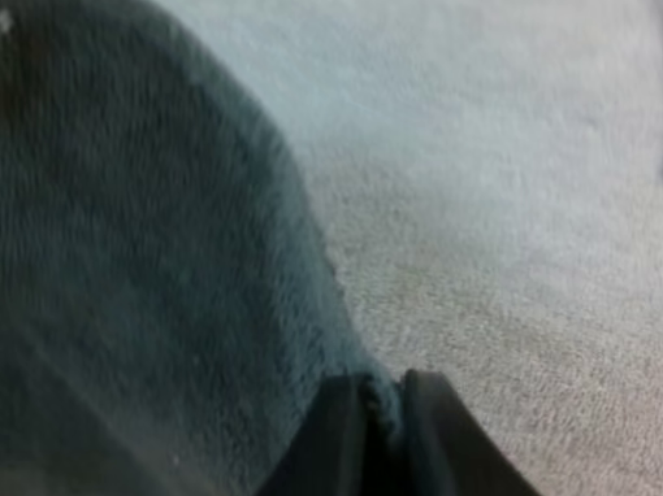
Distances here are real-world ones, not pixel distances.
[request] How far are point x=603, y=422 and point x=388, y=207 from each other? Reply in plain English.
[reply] That's roughly 15 cm.
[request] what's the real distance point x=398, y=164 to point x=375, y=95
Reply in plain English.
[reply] Roughly 4 cm.
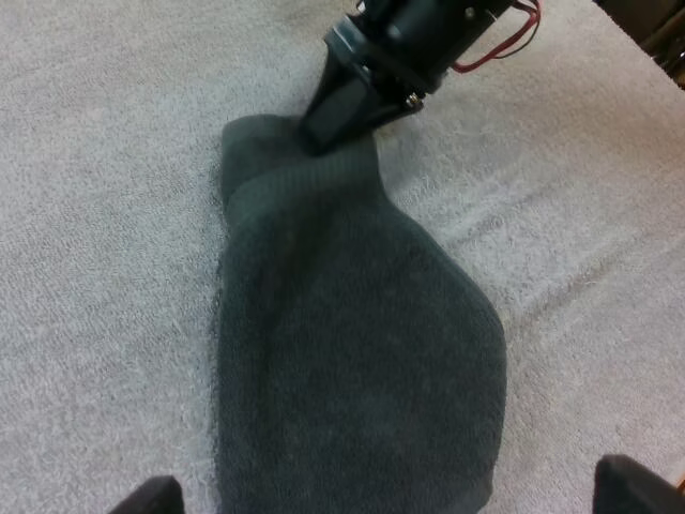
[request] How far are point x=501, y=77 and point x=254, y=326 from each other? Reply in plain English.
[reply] That's roughly 26 cm.
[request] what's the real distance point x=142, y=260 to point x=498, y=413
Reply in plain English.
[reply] Roughly 24 cm.
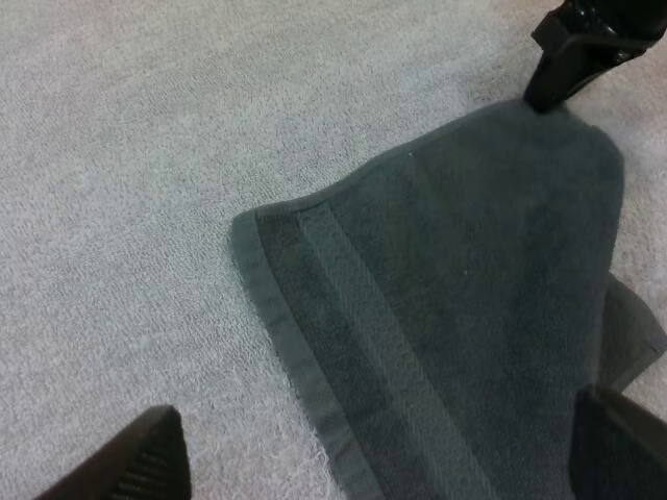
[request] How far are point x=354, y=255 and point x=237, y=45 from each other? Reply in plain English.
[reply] That's roughly 15 cm.
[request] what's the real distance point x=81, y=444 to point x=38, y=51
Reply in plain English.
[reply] Roughly 22 cm.
